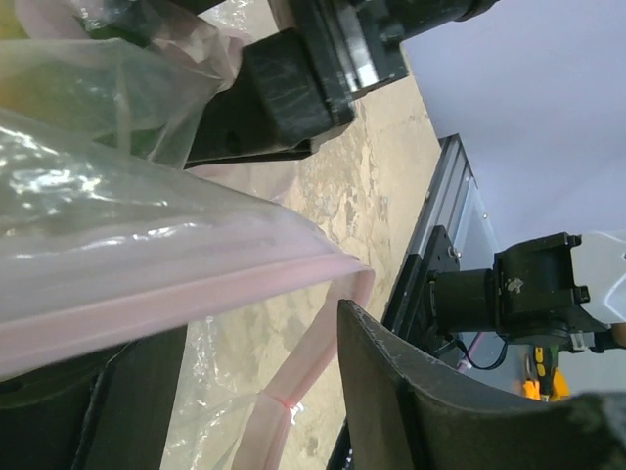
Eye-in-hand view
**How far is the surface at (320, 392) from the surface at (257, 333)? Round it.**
0.08 m

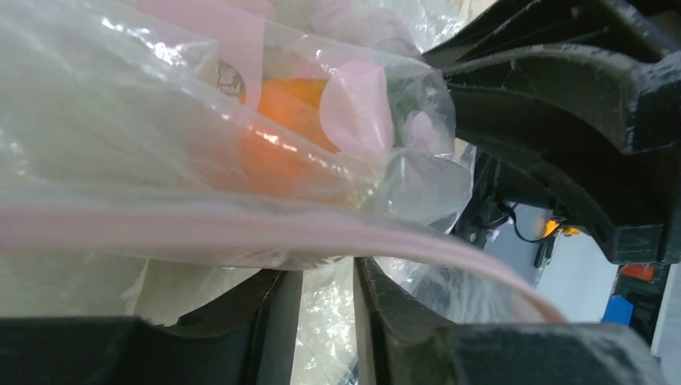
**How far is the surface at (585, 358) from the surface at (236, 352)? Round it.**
0.06 m

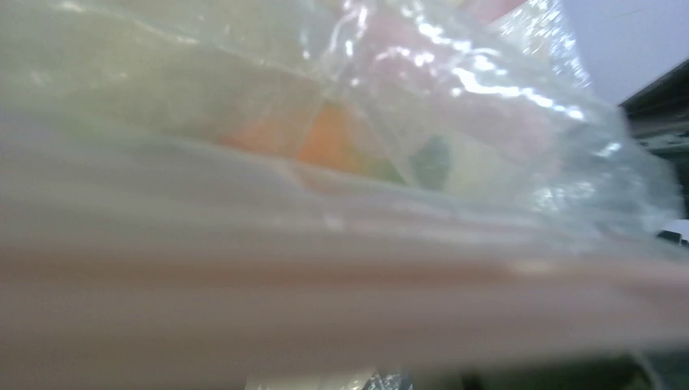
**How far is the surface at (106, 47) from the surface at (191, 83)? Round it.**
0.03 m

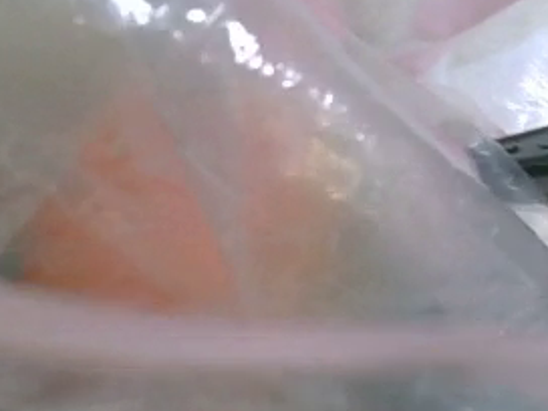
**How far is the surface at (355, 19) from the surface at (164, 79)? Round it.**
0.09 m

